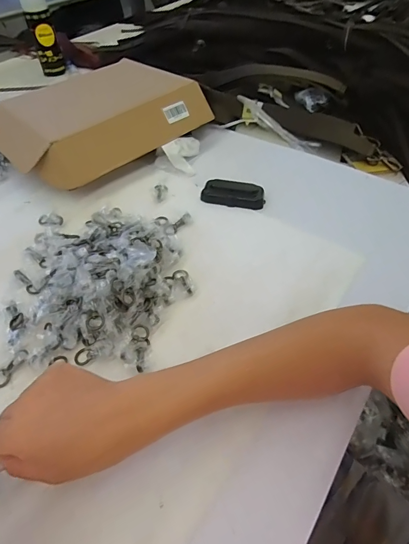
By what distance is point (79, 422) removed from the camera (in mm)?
291

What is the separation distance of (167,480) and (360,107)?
722 millimetres

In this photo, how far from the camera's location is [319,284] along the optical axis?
498 mm

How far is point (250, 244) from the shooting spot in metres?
0.567

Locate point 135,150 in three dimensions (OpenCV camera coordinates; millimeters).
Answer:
(-134, -234, 678)

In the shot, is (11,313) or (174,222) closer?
(11,313)

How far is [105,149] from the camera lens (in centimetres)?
65.7

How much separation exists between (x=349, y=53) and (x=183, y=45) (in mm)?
414

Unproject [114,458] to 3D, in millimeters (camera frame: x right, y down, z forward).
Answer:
(-77, 160, 300)

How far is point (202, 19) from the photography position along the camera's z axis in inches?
32.71

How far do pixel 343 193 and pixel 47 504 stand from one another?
1.959 ft

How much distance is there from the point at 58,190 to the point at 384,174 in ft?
1.978

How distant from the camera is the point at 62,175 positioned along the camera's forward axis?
2.073 ft

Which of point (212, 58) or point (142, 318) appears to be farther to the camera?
point (212, 58)

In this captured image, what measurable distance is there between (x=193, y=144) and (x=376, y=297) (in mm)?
455

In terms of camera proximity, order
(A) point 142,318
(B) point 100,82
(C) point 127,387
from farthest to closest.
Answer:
(B) point 100,82 → (A) point 142,318 → (C) point 127,387

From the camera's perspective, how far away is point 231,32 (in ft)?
2.693

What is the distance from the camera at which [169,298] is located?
1.552 feet

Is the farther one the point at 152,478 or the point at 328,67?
the point at 328,67

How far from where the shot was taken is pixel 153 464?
35.7 centimetres

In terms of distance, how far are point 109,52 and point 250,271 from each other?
834 mm

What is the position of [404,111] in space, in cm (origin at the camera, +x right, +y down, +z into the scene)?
(37.0, -29.7, 65.0)

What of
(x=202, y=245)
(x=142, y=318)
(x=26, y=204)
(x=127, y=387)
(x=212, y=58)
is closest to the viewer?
(x=127, y=387)
